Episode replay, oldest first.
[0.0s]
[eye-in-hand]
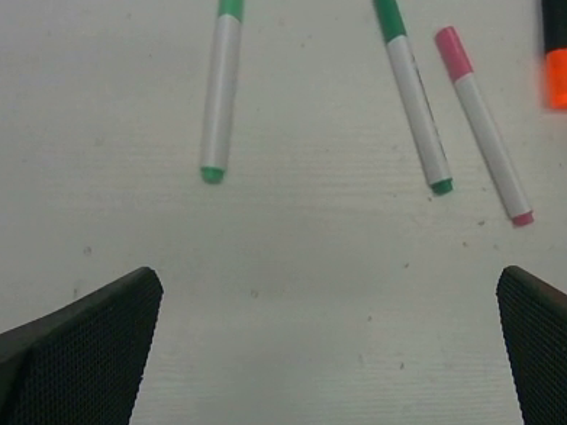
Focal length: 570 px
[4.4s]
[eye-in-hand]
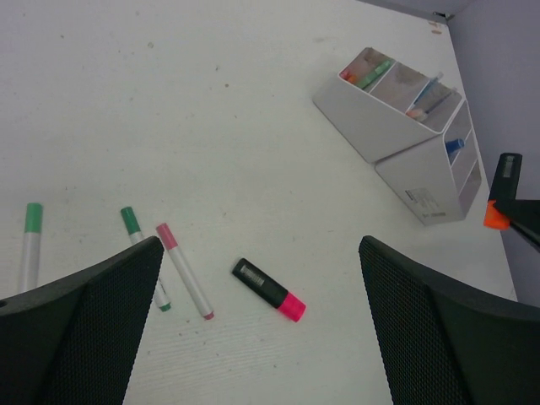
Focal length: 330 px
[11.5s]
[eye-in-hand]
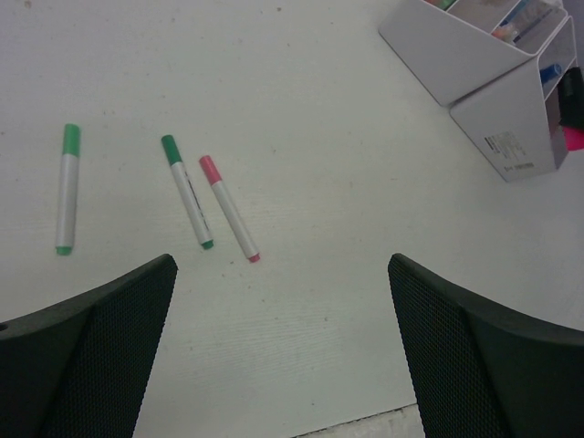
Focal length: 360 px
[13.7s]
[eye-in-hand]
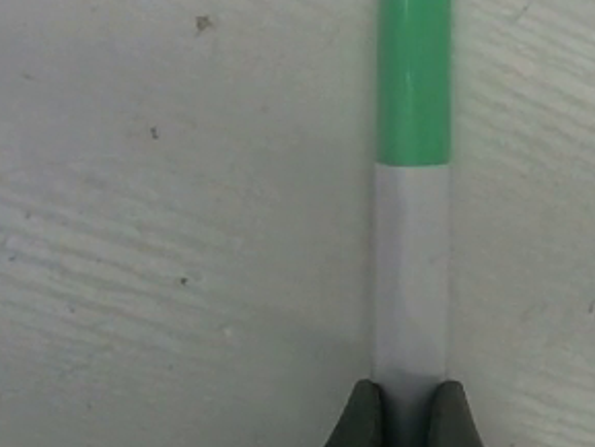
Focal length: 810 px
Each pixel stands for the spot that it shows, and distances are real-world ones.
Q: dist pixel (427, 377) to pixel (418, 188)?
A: approx. 3.4 cm
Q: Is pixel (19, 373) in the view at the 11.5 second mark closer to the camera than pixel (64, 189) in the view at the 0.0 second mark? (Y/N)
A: Y
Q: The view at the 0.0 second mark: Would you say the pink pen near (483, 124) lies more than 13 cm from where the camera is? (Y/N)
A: Y
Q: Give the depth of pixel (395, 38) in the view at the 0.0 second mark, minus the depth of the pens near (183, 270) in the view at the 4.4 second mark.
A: -5.8 cm
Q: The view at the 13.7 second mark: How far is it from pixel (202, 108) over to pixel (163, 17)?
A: approx. 1.6 cm
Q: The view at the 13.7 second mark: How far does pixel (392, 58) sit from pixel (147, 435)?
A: approx. 8.2 cm
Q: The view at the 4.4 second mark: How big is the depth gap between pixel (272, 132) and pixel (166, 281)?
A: approx. 10.2 cm
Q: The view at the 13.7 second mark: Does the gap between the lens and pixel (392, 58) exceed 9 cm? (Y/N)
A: Y
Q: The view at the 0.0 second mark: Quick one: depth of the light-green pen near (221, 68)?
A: approx. 32.1 cm
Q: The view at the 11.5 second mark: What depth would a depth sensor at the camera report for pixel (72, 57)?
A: approx. 34.9 cm
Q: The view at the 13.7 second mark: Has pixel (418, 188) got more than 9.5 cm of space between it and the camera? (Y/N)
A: Y
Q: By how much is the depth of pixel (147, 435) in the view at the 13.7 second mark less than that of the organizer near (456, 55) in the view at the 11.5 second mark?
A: 27.0 cm
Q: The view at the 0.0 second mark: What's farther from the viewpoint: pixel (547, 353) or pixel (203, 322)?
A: pixel (203, 322)
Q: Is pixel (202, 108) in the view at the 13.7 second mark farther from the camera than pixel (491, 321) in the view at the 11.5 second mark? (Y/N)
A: Y
